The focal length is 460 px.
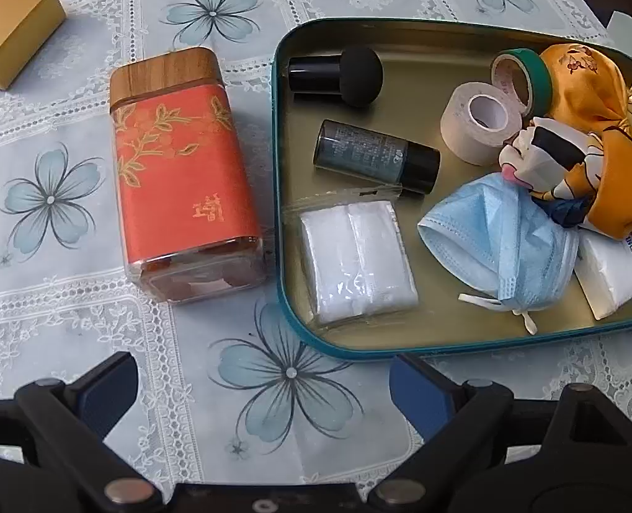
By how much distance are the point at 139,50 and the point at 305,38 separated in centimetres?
13.0

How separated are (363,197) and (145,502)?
0.21 m

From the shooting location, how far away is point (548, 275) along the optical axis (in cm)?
22.5

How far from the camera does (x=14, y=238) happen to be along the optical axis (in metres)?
0.26

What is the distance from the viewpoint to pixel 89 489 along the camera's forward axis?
56mm

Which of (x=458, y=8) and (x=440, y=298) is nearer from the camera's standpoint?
(x=440, y=298)

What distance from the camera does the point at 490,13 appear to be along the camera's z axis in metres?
0.34

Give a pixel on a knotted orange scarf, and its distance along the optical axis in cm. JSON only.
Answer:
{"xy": [623, 187], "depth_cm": 20.7}

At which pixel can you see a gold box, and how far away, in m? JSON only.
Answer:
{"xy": [2, 32], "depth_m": 0.271}

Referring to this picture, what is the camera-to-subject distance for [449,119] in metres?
0.28

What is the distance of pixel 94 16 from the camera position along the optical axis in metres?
0.32

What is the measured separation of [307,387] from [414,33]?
23.9 centimetres

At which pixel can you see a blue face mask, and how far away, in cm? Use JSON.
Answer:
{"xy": [498, 236], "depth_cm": 23.5}

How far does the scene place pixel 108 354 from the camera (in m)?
0.24

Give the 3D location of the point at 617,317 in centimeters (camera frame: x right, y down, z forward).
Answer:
(19.7, 4.0, 25.4)

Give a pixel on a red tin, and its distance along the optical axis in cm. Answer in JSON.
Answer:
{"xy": [182, 175], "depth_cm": 20.3}

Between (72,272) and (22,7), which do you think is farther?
(22,7)

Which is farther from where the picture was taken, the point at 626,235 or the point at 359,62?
the point at 359,62

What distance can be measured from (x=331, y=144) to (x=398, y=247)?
0.07 meters

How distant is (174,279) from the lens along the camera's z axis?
0.21 m

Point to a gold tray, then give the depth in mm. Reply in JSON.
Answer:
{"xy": [443, 51], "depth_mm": 303}

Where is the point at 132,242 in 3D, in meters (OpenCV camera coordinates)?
(-0.080, -0.006, 0.192)
